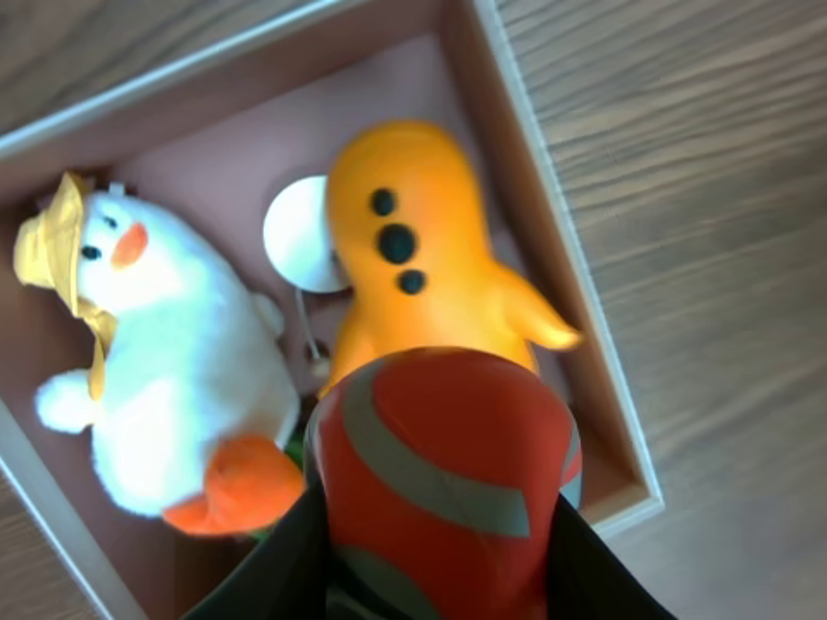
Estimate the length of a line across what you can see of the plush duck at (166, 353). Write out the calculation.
Real size: about 7.8 cm
Endpoints: (93, 435), (237, 275)
Size in pixels = sqrt((237 - 93)^2 + (435 - 275)^2) = 215 px
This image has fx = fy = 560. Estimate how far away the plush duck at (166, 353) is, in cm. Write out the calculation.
Depth = focal length * real size / size in pixels = 560 * 7.8 / 215 = 20.3 cm
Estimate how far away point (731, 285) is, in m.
0.28
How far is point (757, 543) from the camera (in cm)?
31.7
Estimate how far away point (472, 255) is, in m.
0.20
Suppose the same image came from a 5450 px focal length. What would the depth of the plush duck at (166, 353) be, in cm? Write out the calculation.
Depth = focal length * real size / size in pixels = 5450 * 7.8 / 215 = 197.7 cm
